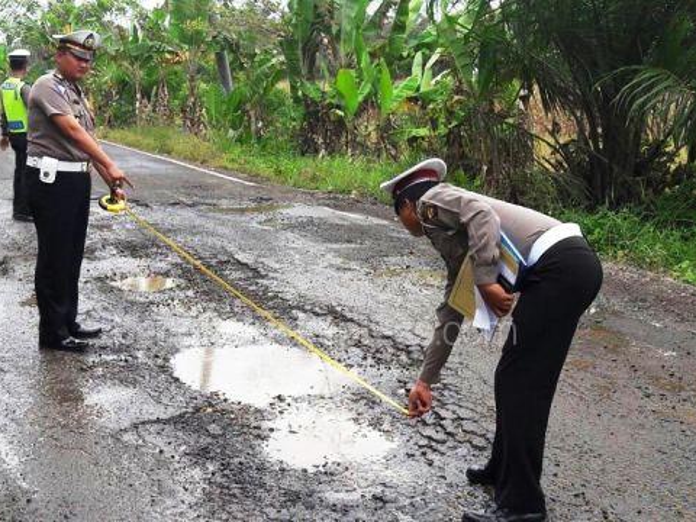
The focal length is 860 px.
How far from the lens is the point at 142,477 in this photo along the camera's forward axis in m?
3.64

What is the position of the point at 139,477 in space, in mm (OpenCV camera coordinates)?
(-887, 924, 3636)

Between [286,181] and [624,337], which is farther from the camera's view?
[286,181]

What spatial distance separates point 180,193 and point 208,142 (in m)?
6.47

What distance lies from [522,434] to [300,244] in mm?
5282

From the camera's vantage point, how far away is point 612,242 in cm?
856

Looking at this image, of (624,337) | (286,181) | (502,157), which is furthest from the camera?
(286,181)

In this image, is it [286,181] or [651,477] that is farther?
[286,181]

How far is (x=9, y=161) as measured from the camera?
13682mm

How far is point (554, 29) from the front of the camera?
29.0ft

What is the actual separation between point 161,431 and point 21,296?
108 inches

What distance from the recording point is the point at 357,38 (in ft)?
45.6

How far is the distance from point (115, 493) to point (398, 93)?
1106 centimetres

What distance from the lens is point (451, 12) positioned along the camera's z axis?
11591 mm

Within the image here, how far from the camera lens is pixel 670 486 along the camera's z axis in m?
3.74

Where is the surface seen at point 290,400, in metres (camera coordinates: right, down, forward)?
(-0.30, 0.74, 4.56)

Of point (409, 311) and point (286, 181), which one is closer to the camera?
point (409, 311)

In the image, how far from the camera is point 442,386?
479cm

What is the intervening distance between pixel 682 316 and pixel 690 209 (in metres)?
2.82

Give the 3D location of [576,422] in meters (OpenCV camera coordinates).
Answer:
(1.15, 0.81, 4.38)

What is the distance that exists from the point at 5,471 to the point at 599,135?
24.6 feet

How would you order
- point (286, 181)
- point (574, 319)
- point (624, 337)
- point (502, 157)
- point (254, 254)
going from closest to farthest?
1. point (574, 319)
2. point (624, 337)
3. point (254, 254)
4. point (502, 157)
5. point (286, 181)

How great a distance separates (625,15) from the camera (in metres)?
8.55
